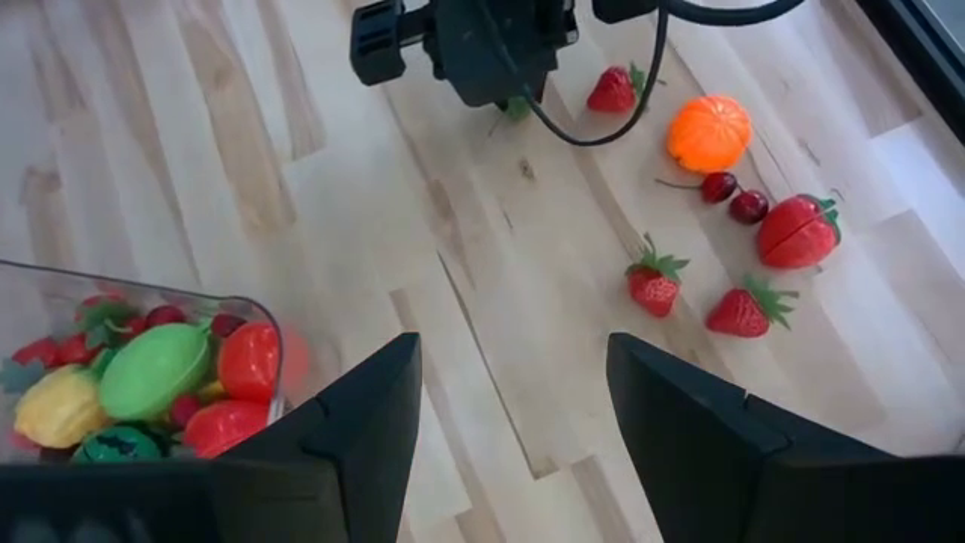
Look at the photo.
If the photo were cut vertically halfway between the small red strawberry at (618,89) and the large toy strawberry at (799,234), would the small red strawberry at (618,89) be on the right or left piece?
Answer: Left
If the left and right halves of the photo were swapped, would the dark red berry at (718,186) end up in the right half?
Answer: No
